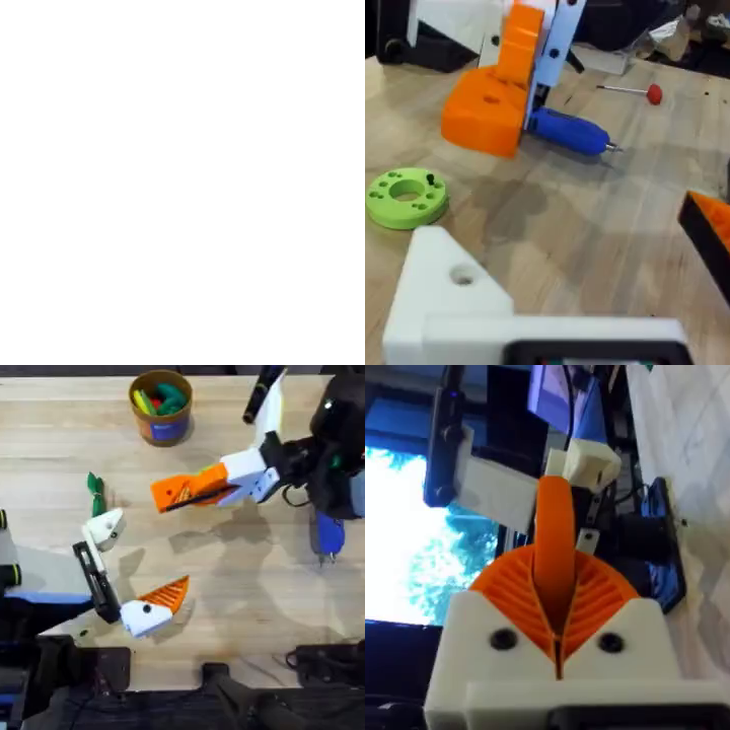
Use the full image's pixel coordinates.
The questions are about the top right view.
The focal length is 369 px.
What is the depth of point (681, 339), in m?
0.103
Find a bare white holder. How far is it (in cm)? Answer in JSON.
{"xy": [455, 294], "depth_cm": 12.6}
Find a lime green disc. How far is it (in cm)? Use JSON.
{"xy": [405, 196], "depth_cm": 42.9}
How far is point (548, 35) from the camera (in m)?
0.282
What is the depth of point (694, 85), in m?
0.801
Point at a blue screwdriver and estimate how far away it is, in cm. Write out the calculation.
Location: (567, 129)
Edges: (569, 149), (582, 118)
Apparent size = √((582 − 569)² + (149 − 118)²) = 34 px
Physical size ≈ 4.9 cm
Distance = focal length × physical size ÷ apparent size = 369 × 4.9 ÷ 34 = 53.2 cm
